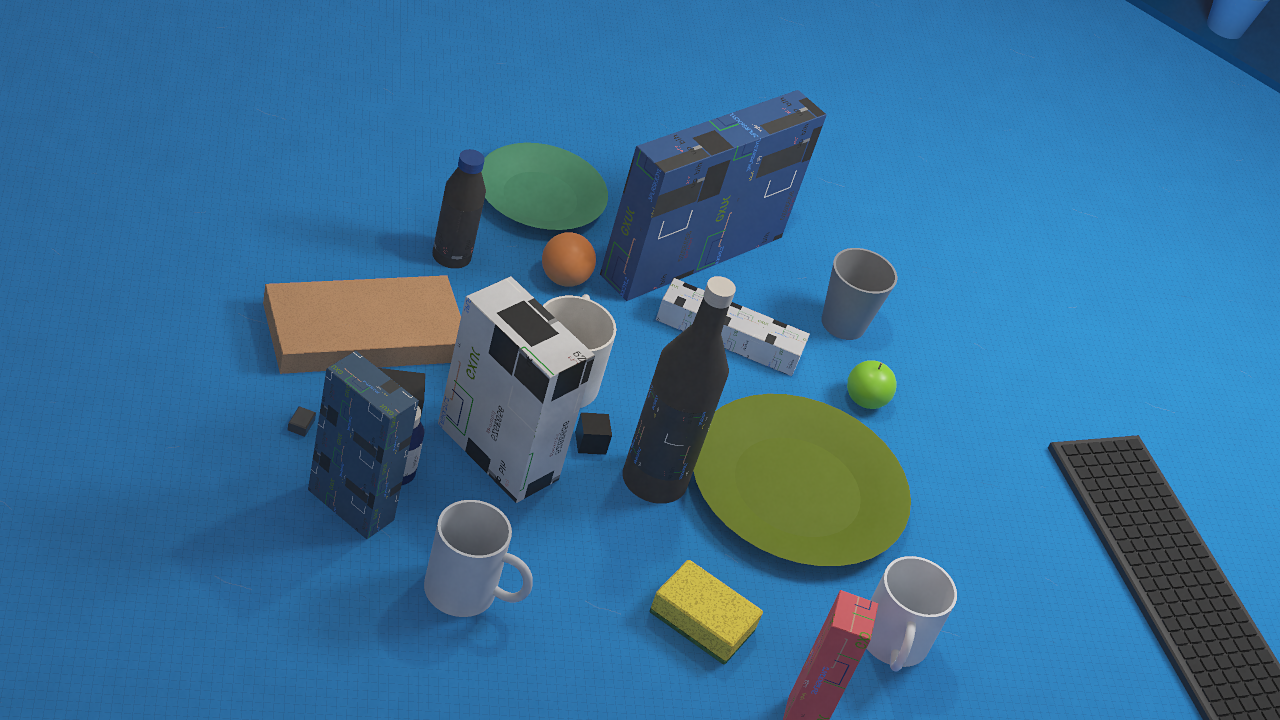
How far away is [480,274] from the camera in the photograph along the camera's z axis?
2.287 meters

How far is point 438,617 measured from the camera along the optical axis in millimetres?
1906

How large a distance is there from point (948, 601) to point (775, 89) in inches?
38.83

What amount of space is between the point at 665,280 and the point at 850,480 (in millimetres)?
363

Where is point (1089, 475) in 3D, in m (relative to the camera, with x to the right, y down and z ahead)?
(0.545, 0.140, 2.252)

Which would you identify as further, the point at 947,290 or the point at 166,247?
the point at 947,290

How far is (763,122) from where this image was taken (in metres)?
2.284

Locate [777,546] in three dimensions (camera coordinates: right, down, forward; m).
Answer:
(0.152, 0.207, 2.059)

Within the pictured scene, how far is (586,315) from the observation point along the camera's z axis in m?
2.168

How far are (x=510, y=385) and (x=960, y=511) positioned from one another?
22.84 inches

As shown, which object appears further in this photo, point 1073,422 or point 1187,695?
point 1073,422

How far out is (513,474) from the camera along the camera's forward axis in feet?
6.625

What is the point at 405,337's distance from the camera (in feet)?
7.002

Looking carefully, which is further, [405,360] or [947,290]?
[947,290]

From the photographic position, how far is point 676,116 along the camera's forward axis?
8.561ft

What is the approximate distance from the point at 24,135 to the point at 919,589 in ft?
3.971

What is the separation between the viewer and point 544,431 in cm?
197.2
